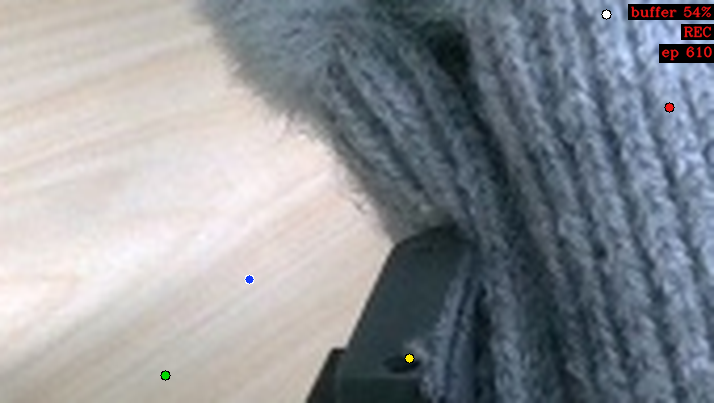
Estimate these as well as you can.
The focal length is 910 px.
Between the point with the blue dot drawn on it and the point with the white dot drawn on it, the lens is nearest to the point with the white dot drawn on it.
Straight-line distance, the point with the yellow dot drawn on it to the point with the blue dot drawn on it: 20.5 centimetres.
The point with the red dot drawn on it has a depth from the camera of 8.4 centimetres.
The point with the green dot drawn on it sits 25.5 centimetres from the camera.
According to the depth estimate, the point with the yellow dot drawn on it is 7.4 centimetres from the camera.
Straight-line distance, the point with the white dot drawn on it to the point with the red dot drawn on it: 1.1 centimetres.
